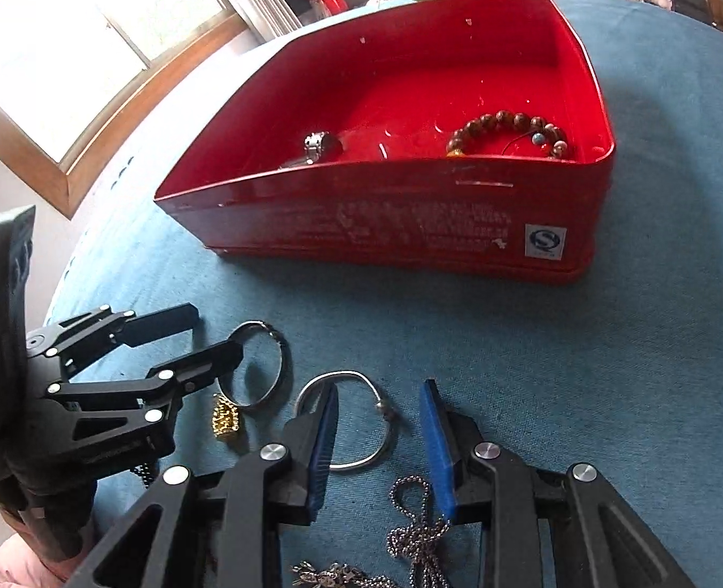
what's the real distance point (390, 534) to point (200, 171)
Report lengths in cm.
25.4

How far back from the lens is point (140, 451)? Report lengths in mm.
94

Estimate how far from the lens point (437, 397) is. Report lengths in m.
0.101

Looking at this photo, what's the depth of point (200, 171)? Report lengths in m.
0.214

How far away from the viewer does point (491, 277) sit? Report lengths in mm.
138

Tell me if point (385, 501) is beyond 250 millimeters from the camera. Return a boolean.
false

